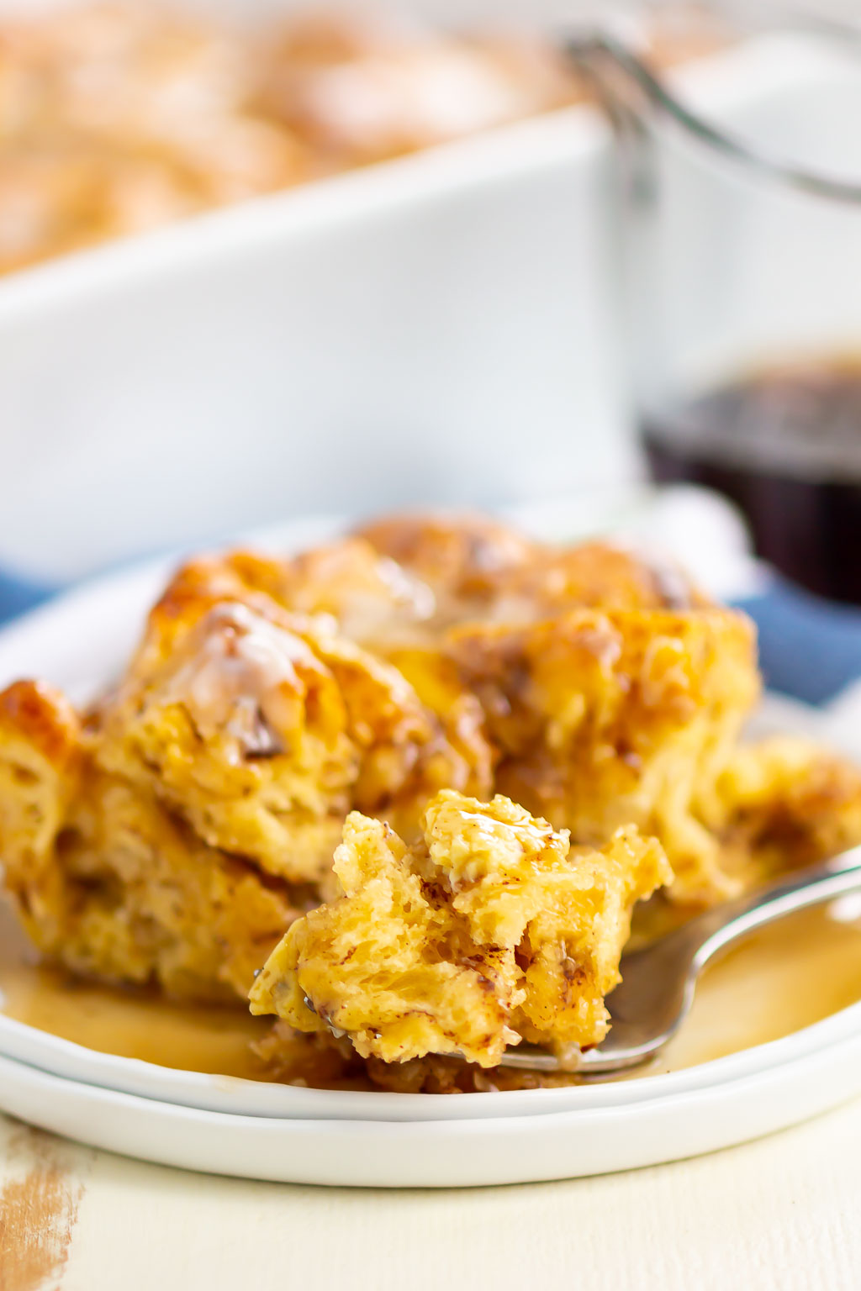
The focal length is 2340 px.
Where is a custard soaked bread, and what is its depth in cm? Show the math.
Position in the image: (463, 937)
Opposite edges: (255, 984), (669, 876)
Size in pixels = sqrt((669 - 255)**2 + (984 - 876)**2) = 428 px
Physical size ~ 6.2 cm
Depth = focal length * physical size / size in pixels = 2340 * 6.2 / 428 = 33.9 cm
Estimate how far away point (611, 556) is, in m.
0.44
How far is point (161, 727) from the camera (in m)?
0.37
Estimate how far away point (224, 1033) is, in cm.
36.6
